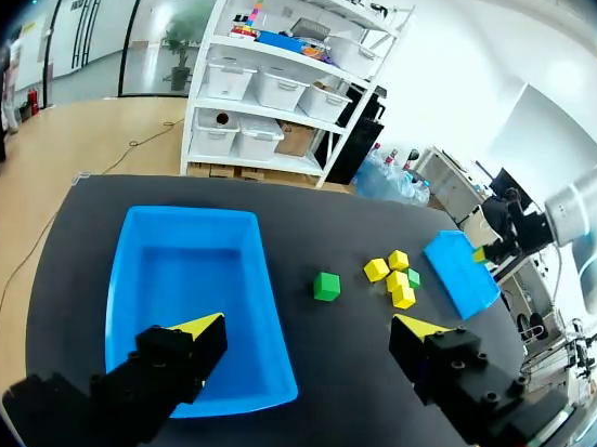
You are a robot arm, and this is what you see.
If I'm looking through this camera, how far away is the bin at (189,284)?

262 millimetres

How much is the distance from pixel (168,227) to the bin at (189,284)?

77 millimetres

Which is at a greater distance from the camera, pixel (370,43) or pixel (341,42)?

pixel (370,43)

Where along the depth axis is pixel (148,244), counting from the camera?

268 millimetres

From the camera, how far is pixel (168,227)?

261 millimetres

